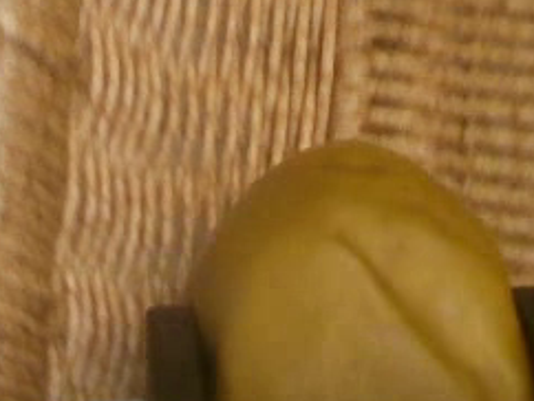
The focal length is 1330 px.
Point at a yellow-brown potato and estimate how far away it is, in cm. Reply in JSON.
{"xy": [354, 296], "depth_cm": 16.4}
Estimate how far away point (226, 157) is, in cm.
25.5
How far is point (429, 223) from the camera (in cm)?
17.2
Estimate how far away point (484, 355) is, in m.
0.160
